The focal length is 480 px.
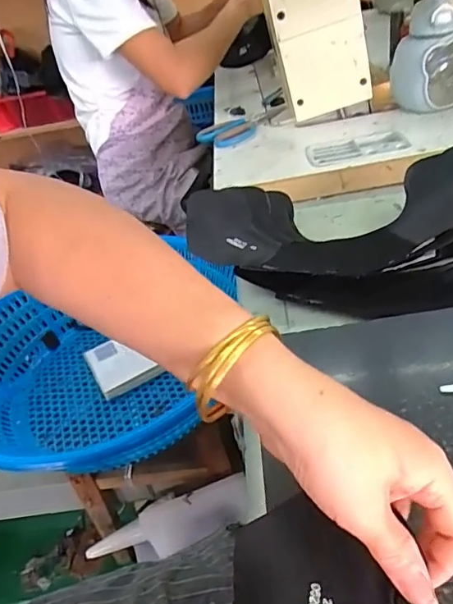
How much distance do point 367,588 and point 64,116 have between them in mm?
1926

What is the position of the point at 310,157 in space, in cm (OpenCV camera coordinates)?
(12.7, -21.7, 72.3)

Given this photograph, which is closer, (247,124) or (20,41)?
(247,124)

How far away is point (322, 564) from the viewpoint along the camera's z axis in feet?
0.849

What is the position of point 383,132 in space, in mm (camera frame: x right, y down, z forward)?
(248, -267, 751)

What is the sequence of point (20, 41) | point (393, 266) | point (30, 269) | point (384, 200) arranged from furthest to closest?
1. point (20, 41)
2. point (384, 200)
3. point (393, 266)
4. point (30, 269)

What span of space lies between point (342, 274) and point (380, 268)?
0.123 feet

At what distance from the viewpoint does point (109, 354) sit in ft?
3.045

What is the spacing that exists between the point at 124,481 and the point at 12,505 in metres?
0.302

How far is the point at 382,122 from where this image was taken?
78.3 cm

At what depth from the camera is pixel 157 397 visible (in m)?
0.830

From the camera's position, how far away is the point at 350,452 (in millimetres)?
202

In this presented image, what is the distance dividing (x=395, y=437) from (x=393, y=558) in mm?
54

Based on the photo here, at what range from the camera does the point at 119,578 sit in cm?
43.1

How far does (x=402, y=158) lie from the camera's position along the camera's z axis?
66.4 cm

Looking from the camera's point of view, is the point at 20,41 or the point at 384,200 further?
the point at 20,41

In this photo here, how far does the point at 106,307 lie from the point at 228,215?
0.326 metres

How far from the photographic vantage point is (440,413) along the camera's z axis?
338 mm

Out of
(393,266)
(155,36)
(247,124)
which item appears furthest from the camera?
(155,36)

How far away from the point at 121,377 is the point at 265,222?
437 millimetres

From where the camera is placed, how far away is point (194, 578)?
0.403m

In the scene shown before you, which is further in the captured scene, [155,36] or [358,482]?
[155,36]

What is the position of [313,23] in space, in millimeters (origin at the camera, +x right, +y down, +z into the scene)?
(135, -434, 749)
